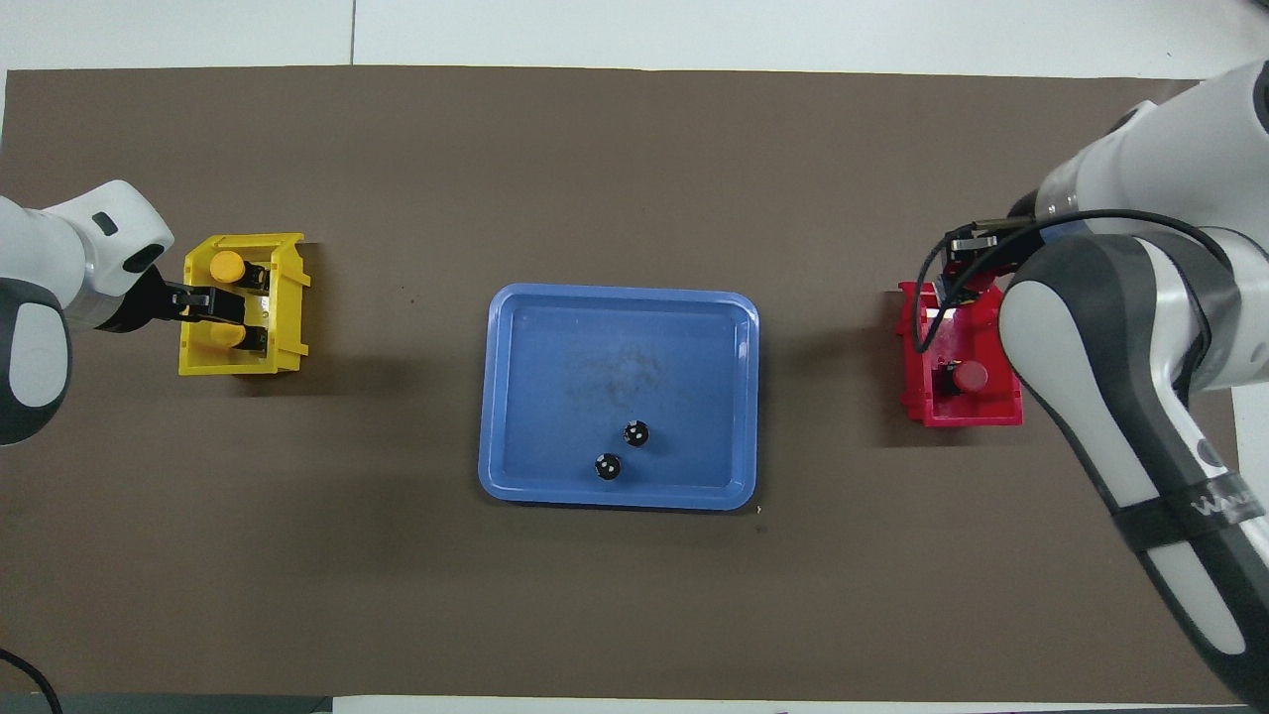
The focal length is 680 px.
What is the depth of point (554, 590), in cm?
82.0
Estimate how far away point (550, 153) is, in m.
0.889
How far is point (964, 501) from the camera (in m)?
0.839
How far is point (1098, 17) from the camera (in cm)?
91.3
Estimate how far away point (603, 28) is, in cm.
91.1
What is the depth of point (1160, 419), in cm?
33.2
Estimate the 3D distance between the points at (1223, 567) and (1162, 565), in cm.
2.9
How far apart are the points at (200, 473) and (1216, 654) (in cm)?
96.6
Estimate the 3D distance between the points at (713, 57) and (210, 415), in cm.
79.3
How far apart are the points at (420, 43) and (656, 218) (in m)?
0.396
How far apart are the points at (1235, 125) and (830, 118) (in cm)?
59.6
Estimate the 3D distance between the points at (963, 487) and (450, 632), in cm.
65.1
